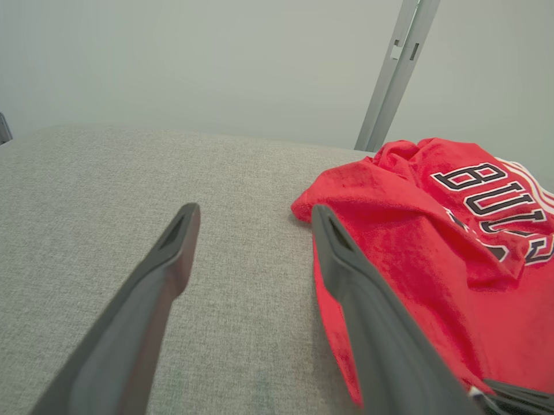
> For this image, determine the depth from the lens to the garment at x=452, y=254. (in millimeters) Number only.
206
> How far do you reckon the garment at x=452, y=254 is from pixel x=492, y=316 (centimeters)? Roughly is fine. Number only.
6
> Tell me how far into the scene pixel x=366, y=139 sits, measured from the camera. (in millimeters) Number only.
757
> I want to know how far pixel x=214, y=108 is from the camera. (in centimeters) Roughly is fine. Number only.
68
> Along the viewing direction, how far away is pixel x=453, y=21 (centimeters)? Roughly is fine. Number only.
60
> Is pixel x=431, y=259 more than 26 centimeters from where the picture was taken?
No
